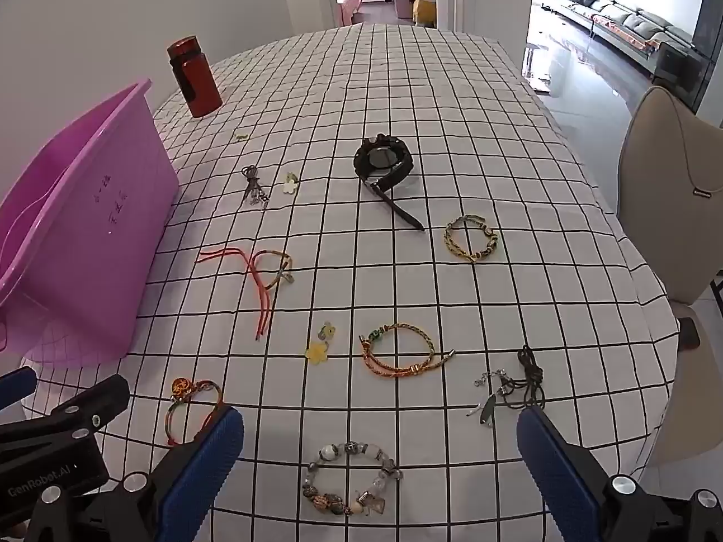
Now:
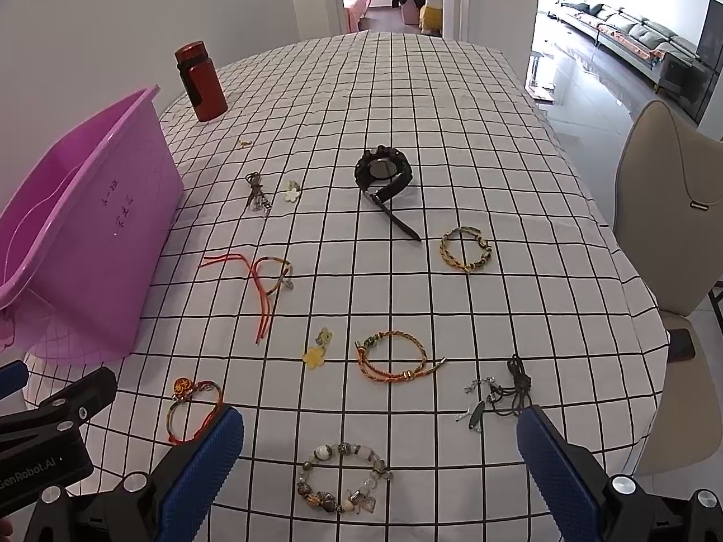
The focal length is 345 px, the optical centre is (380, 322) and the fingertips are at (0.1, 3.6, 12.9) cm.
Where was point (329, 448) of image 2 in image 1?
[335, 447]
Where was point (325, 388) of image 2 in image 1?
[329, 385]
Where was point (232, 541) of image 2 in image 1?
out of view
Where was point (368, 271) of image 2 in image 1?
[370, 263]
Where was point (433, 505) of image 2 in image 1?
[445, 504]
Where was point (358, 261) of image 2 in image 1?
[360, 252]
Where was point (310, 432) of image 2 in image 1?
[314, 431]
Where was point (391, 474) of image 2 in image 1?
[400, 473]
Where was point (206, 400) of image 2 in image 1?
[205, 401]
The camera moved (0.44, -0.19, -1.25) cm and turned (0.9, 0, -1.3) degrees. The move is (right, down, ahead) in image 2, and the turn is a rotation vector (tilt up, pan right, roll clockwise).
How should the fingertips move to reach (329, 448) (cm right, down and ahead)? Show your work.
In image 1: (335, 447)
Lens distortion: small
With the camera's turn undone = (335, 447) rotated by (-0.9, 0, 1.3) degrees = (332, 452)
Shift in y = 452 − 448 = 4 px, too small to triangulate
Depth by eye ≈ 26.3 cm
Right of the camera ≈ -4.2 cm
Down from the camera ≈ 10.1 cm
From the fingertips = (right, down, depth) − fingertips = (-4.2, 10.1, 26.3) − (0.1, 3.6, 12.9) = (-4.3, 6.5, 13.4) cm
Between the fingers? no
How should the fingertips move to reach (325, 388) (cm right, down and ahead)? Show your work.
In image 1: (329, 385)
Lens distortion: small
With the camera's turn undone = (329, 385) rotated by (-0.9, 0, 1.3) degrees = (327, 389)
Shift in x = 327 − 325 = 2 px, too small to triangulate
Depth by eye ≈ 29.4 cm
Right of the camera = (x − centre x) × depth ÷ focal length = (325 − 380) × 29.4 ÷ 345 = -4.7 cm
Down from the camera = (y − centre y) × depth ÷ focal length = (388 − 322) × 29.4 ÷ 345 = 5.6 cm
From the fingertips = (right, down, depth) − fingertips = (-4.7, 5.6, 29.4) − (0.1, 3.6, 12.9) = (-4.8, 2.0, 16.5) cm
Between the fingers? no
